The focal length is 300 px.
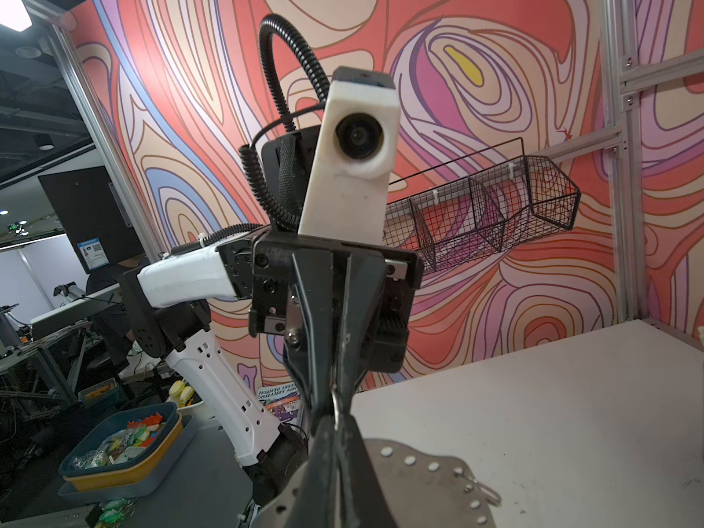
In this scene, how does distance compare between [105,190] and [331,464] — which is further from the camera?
[105,190]

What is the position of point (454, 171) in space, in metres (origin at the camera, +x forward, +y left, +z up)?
(0.647, -0.217, 0.184)

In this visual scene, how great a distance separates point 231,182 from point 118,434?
2.089ft

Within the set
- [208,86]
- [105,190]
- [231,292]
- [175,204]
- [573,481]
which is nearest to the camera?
[231,292]

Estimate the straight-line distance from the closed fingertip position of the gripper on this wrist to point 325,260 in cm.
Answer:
7.7

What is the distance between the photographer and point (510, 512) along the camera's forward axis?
41.9 centimetres

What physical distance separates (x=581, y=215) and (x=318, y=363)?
77.5 centimetres

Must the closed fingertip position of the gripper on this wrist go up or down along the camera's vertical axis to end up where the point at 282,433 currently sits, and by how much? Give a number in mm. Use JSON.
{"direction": "down", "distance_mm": 200}

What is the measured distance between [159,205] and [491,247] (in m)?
0.773

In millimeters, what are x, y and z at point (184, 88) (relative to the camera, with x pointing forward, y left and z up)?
(610, 359, 349)

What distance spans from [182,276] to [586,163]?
78.9 cm

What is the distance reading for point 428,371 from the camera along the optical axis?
788mm

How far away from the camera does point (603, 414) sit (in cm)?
50.9

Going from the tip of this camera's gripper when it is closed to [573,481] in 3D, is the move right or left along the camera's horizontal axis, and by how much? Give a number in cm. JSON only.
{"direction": "right", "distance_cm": 31.6}

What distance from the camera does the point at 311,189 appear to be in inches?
6.72

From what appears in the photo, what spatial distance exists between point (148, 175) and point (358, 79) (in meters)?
0.705

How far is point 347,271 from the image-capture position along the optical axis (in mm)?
149

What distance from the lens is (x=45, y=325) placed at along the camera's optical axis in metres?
0.664

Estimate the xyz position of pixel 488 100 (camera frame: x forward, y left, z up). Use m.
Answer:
(0.613, -0.274, 0.309)

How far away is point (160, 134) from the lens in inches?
24.93

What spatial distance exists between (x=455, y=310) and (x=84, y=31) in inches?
39.35

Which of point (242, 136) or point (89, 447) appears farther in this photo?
point (89, 447)

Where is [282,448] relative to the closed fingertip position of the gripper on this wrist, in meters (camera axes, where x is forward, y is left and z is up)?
(0.355, 0.104, -0.215)

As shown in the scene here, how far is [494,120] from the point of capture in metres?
0.622

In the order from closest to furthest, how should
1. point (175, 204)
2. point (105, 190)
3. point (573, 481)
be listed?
point (573, 481) < point (175, 204) < point (105, 190)

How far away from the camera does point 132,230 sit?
77.0cm
